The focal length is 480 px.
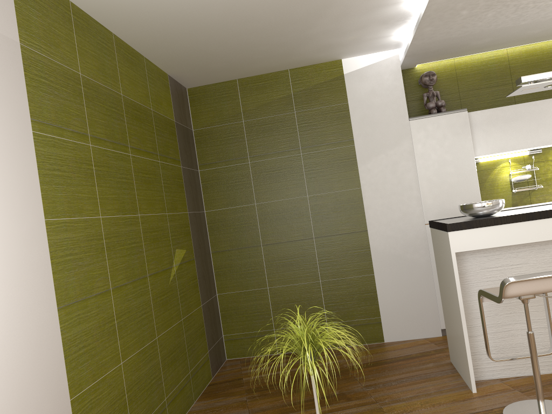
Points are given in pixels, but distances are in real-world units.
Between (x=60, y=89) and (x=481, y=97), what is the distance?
404 cm

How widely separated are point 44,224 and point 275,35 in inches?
92.6

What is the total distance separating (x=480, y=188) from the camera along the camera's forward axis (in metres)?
4.89

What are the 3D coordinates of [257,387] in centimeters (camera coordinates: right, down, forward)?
(-15, 146, 387)

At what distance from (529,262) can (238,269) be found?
2.58 metres

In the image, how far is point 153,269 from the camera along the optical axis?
334cm

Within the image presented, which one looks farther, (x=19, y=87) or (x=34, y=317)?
(x=19, y=87)

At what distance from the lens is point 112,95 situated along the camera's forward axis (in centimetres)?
311

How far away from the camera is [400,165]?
14.9 ft

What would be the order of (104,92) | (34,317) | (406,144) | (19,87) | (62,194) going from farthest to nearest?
(406,144) → (104,92) → (62,194) → (19,87) → (34,317)

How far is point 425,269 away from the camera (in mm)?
4517

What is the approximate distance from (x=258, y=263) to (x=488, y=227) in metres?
2.27

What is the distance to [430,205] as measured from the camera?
4507 mm

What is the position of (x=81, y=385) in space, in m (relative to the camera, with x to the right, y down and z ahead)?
(-0.94, 0.86, 2.30)

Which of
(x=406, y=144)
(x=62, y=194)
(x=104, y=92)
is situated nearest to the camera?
(x=62, y=194)

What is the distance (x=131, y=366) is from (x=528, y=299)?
7.63ft

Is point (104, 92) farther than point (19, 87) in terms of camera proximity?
Yes

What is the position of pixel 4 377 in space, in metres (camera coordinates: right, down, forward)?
(-1.03, 0.65, 1.82)

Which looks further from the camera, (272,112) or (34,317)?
(272,112)

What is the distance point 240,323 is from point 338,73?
104 inches

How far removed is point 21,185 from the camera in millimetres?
2082

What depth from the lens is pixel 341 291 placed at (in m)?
4.62

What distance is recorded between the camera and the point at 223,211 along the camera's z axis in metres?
4.77
